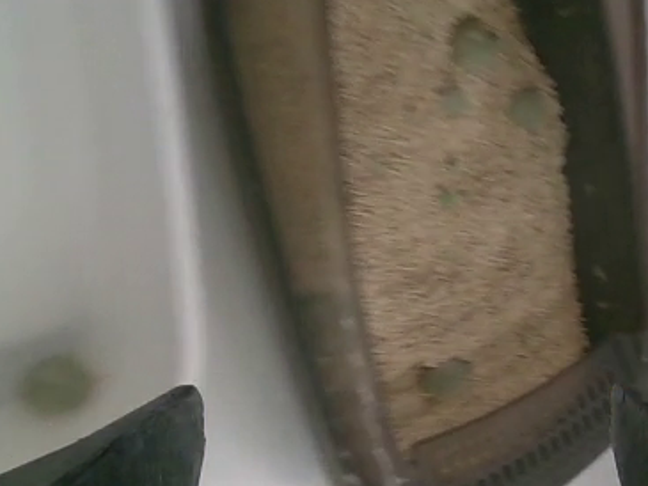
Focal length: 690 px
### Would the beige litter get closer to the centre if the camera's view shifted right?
Yes.

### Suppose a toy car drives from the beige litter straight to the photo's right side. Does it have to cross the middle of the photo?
No.

